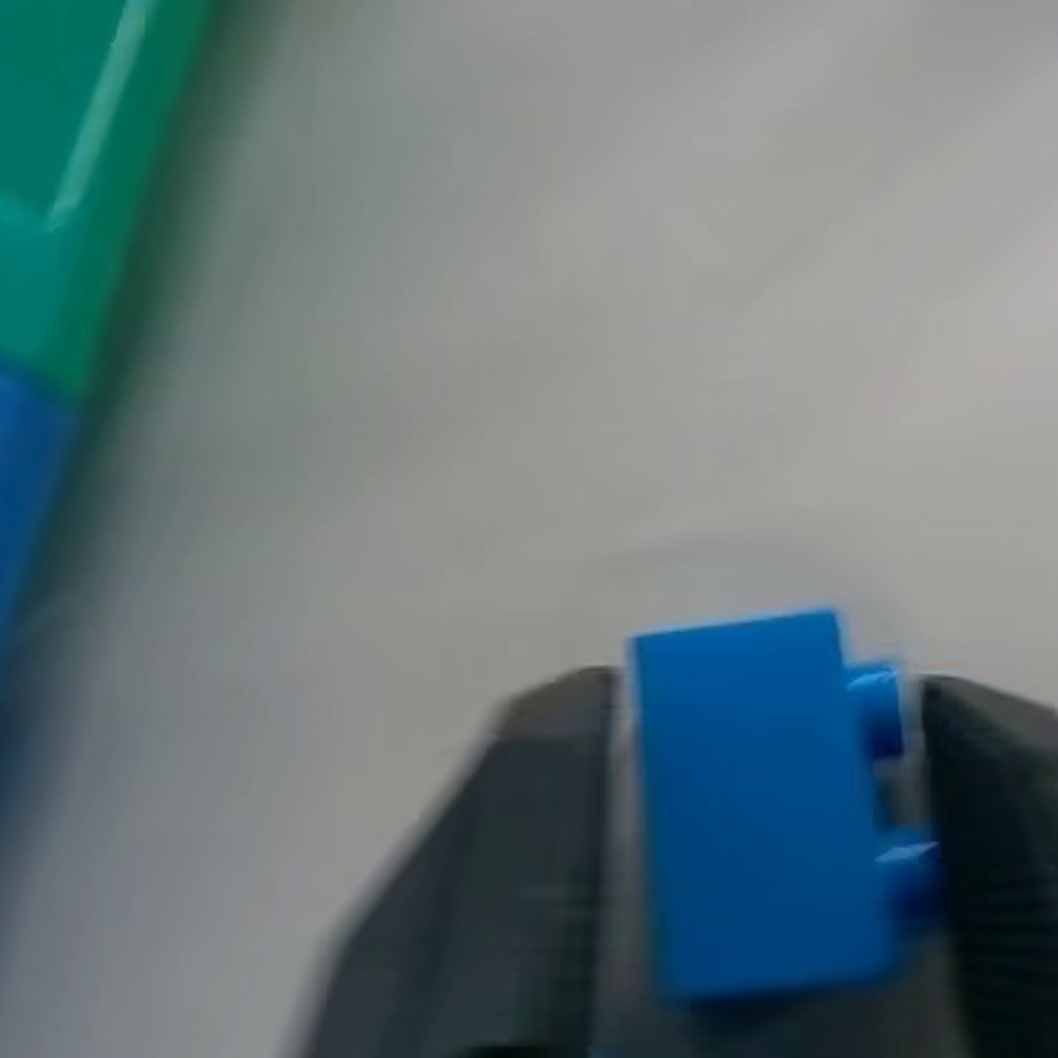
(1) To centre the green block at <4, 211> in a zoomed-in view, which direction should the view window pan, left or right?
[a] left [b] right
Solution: a
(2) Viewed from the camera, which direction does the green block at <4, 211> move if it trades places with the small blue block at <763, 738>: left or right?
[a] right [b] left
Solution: a
